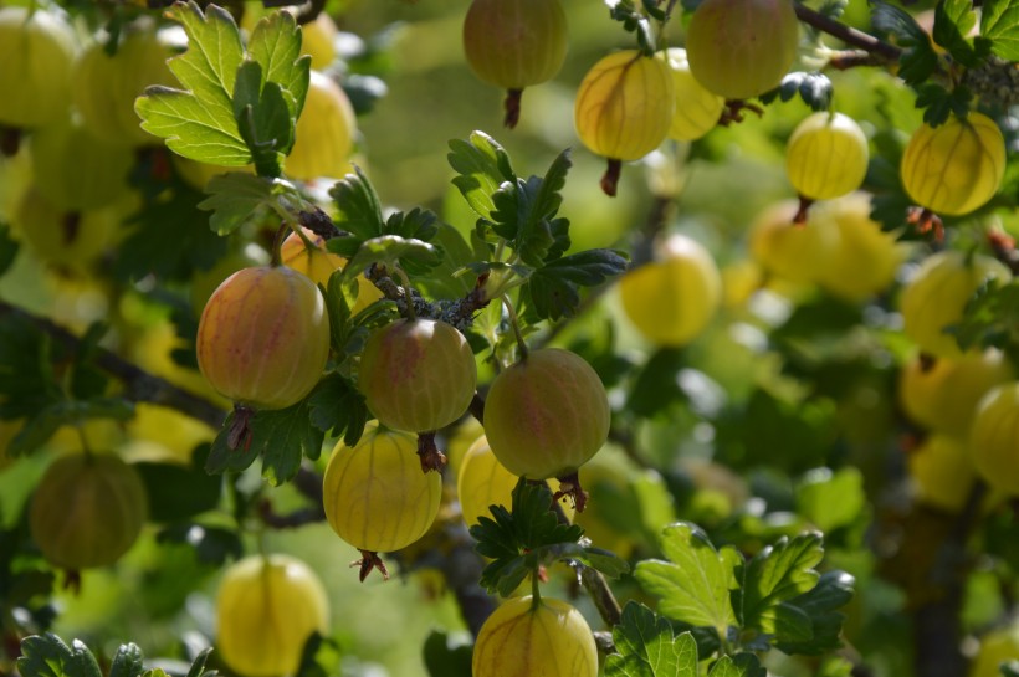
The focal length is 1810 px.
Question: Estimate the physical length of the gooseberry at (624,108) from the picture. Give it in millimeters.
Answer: About 23 millimeters

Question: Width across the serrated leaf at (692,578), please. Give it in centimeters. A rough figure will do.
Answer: About 2 centimeters

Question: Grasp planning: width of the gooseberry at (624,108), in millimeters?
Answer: About 16 millimeters

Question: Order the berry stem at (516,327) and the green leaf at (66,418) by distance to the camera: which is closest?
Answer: The berry stem

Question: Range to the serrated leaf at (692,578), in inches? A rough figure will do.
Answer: About 11 inches

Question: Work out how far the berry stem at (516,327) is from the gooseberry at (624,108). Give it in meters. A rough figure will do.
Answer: About 0.05 meters

